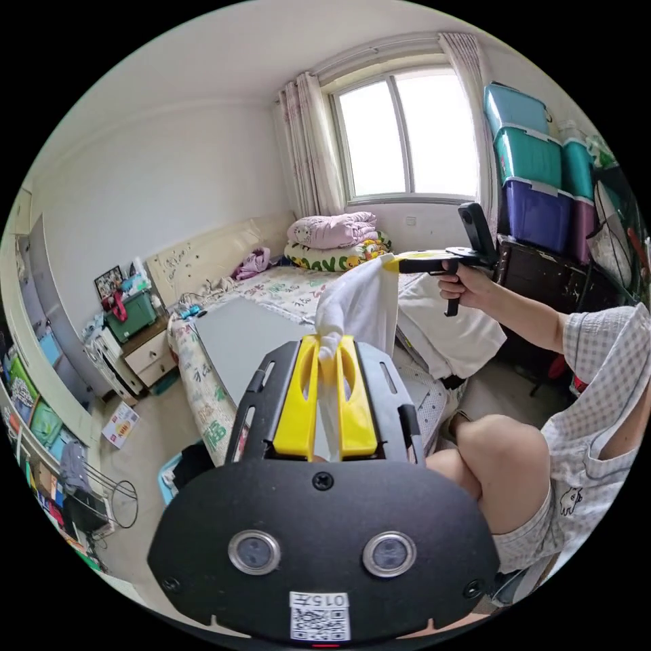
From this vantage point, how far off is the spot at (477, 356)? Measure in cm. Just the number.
49.8
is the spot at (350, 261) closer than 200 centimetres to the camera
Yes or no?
Yes.
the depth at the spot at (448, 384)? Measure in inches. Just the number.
21.7
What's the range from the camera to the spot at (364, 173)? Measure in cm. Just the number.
171.6
